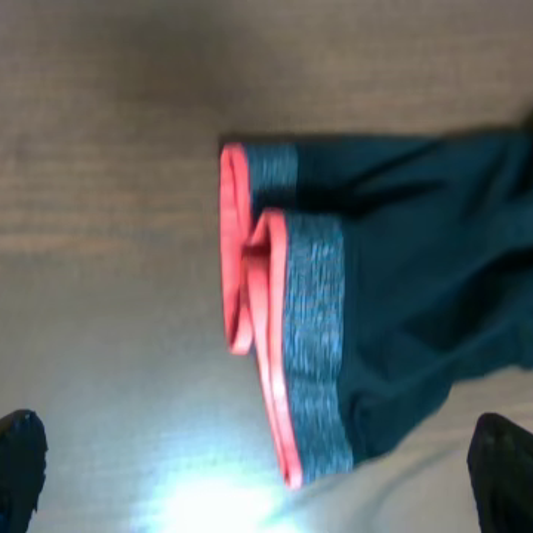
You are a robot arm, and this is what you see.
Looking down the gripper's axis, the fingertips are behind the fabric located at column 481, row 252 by 23.8 centimeters.
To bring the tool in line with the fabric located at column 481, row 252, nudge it right.
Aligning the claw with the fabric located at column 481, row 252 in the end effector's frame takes 16.3 centimeters to the right and 6.7 centimeters down.
